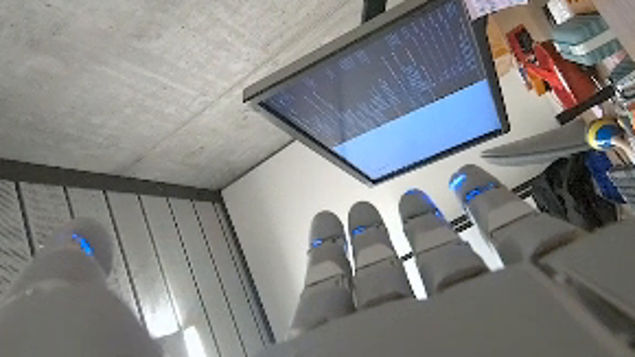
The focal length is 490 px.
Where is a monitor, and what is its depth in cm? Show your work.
Position in the image: (386, 99)
Endpoints: (306, 145), (488, 49)
Size in pixels = √((488 - 306)² + (145 - 49)²) = 206 px
Actual size ≈ 36.2 cm
Depth = focal length × actual size / size in pixels = 490 × 36.2 / 206 = 86.1 cm
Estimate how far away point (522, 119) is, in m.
2.107
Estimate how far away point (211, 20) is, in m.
1.555
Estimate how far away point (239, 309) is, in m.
2.442
